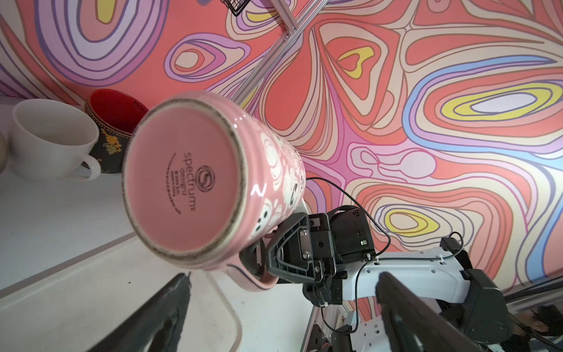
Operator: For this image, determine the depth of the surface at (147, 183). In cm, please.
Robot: approximately 10 centimetres
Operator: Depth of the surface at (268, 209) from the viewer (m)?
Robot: approximately 0.10 metres
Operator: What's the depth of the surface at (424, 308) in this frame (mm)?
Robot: approximately 70 millimetres
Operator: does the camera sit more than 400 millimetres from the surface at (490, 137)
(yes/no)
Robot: yes
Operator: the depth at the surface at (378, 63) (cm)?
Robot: approximately 61 centimetres
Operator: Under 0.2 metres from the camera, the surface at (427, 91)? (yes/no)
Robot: no
